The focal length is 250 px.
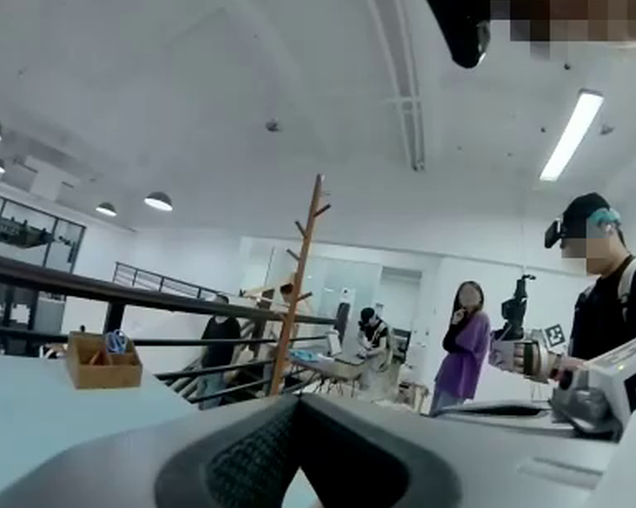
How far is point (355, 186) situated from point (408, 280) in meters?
2.443

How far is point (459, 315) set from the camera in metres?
1.637

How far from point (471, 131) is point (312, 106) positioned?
1.987m

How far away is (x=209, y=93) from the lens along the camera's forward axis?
2877 mm

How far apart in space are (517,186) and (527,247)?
0.879m

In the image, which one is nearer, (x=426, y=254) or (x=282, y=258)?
(x=426, y=254)

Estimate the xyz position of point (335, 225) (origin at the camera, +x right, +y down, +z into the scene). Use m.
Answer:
(0.262, -0.426, 3.749)

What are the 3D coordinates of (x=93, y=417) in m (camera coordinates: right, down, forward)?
(-0.512, 0.375, 0.375)

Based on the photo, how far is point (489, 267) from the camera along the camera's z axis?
2.918 meters

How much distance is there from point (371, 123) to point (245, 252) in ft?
9.944

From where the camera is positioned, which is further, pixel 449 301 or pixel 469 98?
pixel 449 301

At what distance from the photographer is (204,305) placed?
1.222 meters

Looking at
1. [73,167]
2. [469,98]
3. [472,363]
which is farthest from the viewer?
[73,167]

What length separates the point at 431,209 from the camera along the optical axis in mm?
3303

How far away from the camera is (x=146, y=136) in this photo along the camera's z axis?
3.666 m

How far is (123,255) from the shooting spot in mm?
5526

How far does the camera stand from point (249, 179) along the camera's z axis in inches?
177.72

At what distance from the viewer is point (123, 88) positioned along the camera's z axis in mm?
2590

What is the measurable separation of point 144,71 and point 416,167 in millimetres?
3917

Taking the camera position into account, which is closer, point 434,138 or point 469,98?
point 469,98

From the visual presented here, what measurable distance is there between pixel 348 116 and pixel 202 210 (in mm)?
3330

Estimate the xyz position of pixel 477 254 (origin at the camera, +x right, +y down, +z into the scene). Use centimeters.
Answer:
(202.8, -2.1, 292.5)

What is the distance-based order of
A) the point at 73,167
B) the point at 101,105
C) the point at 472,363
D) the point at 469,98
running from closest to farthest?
the point at 472,363
the point at 469,98
the point at 101,105
the point at 73,167
